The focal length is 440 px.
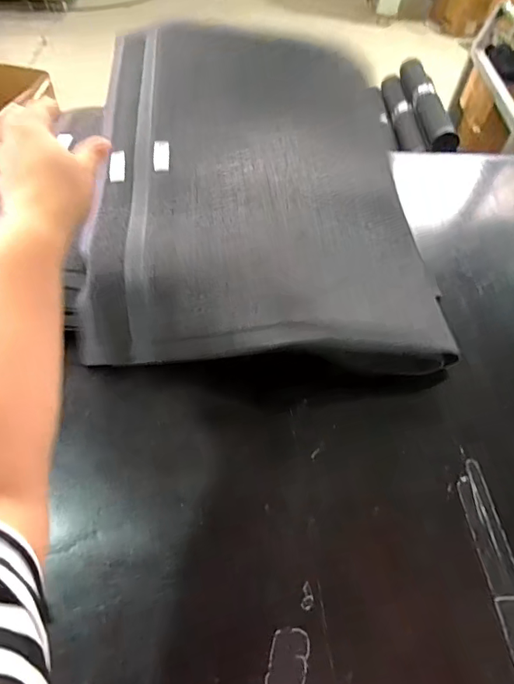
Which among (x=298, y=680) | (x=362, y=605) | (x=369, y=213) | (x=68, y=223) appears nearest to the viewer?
(x=68, y=223)

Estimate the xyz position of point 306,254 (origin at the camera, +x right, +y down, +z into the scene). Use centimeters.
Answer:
(7.9, -14.0, 71.1)

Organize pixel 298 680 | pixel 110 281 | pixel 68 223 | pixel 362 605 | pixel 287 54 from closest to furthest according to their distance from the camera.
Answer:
pixel 68 223, pixel 298 680, pixel 362 605, pixel 110 281, pixel 287 54

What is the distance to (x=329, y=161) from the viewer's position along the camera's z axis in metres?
0.90

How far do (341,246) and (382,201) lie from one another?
0.626ft

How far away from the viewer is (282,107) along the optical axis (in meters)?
1.10

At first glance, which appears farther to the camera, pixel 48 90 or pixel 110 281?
pixel 48 90

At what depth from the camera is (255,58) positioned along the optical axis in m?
1.05

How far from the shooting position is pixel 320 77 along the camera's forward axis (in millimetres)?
1064

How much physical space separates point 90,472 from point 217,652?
0.27 metres

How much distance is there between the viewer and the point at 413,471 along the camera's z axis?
61.4cm

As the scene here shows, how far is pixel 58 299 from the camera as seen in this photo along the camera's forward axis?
33.3 cm

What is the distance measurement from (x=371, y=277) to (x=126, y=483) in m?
0.50

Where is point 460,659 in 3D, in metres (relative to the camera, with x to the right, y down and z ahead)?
(0.228, 0.357, 0.483)

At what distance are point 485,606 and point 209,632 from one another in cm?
32.8

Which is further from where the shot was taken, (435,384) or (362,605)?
(435,384)

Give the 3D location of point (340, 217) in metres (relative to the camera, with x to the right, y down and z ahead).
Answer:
(0.151, -0.227, 0.807)

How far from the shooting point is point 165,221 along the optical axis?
28.72 inches

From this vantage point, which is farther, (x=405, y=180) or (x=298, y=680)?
(x=405, y=180)

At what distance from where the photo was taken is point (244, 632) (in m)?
0.48

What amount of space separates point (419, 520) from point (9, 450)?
1.674ft

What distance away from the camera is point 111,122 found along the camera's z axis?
0.86 m

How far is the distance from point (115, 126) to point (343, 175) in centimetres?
44.9
